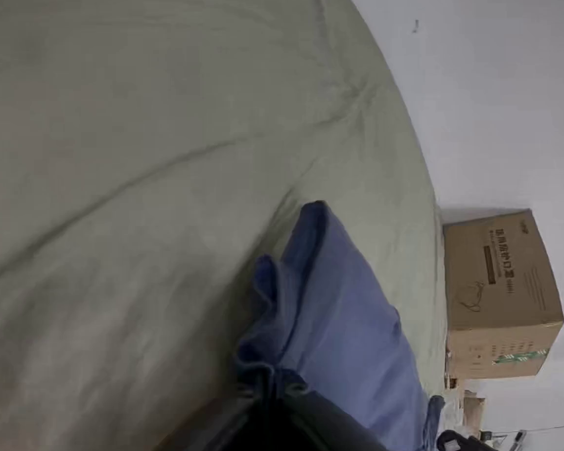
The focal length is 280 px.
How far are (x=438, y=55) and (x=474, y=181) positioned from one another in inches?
22.90

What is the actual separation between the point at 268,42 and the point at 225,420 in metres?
0.22

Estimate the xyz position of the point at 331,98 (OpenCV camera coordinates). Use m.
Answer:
(0.048, -0.124, 0.251)

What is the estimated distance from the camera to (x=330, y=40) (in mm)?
307

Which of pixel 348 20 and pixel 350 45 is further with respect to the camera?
pixel 348 20

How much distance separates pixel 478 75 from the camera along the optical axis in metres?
0.77

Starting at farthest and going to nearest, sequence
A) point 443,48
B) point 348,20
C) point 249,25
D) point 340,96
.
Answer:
point 443,48, point 348,20, point 340,96, point 249,25

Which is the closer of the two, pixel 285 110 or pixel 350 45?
pixel 285 110

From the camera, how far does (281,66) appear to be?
0.18 metres

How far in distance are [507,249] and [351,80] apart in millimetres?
1142

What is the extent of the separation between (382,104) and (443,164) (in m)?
0.79

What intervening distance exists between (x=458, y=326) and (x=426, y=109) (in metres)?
0.84

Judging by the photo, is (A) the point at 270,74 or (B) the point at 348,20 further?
(B) the point at 348,20

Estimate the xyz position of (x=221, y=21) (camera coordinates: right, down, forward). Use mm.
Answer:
(-33, -122, 135)

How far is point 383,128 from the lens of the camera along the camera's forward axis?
16.75 inches

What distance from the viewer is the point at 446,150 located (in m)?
1.04

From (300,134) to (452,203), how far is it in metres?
1.29

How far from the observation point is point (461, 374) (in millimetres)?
1054

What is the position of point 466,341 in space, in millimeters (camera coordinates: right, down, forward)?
(735, 433, 877)

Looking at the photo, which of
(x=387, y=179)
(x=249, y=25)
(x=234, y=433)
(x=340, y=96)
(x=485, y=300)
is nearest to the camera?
(x=234, y=433)

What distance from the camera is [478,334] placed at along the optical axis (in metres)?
0.83

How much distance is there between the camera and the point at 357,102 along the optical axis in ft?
1.07

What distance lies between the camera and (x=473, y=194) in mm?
1116
